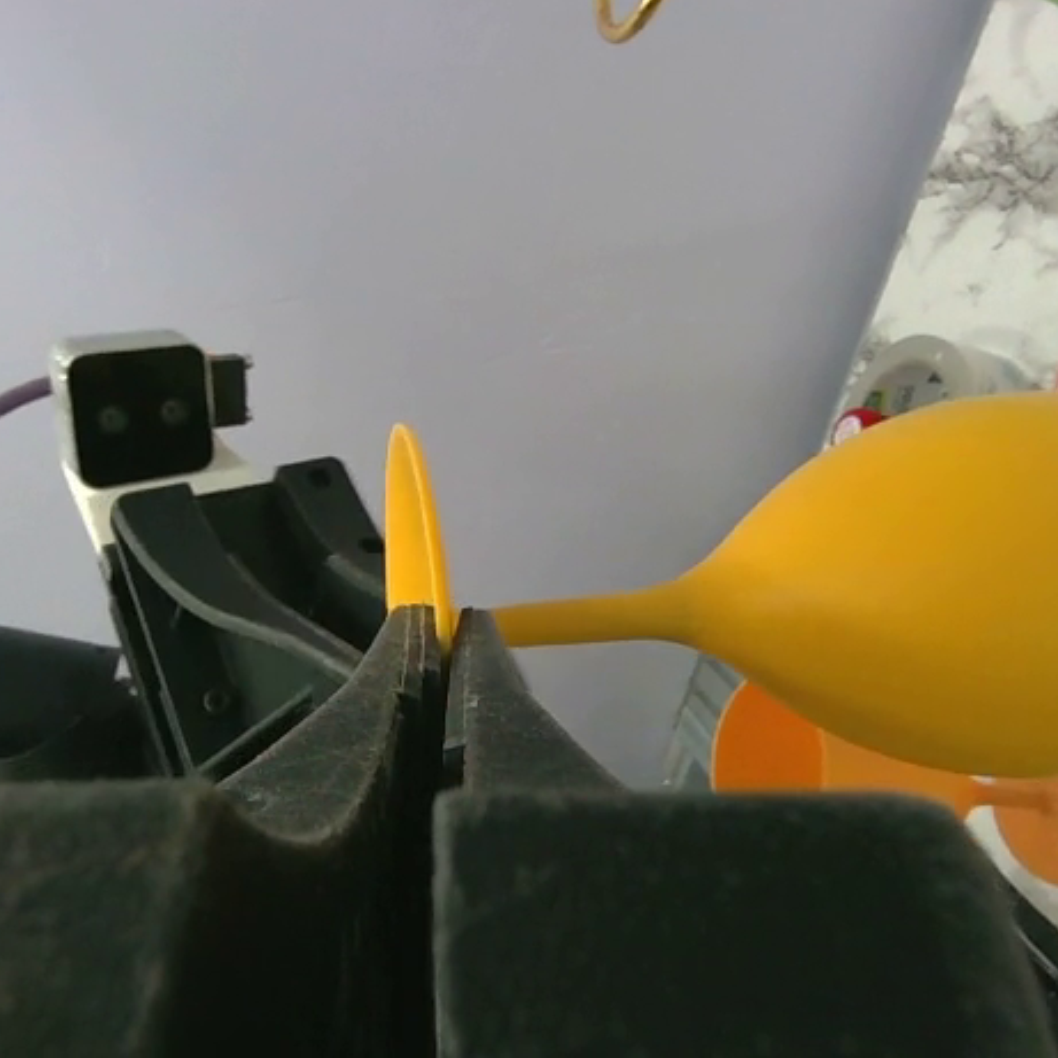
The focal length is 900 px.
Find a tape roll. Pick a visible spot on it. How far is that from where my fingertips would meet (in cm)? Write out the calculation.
Where the fingertips would meet: pixel (449, 632), depth ≈ 14.9 cm
Tape roll: pixel (919, 370), depth ≈ 51.6 cm
Ahead = object depth - fingertip depth = 51.6 - 14.9 = 36.7 cm
Right of the fingertips ≈ 25.6 cm
Down from the fingertips ≈ -10.2 cm
Straight-line distance = √(ahead² + right² + down²) = √(36.7² + 25.6² + (-10.2)²) = 45.9 cm
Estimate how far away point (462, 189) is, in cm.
59.3
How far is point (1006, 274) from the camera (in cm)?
52.0
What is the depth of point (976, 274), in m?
0.541
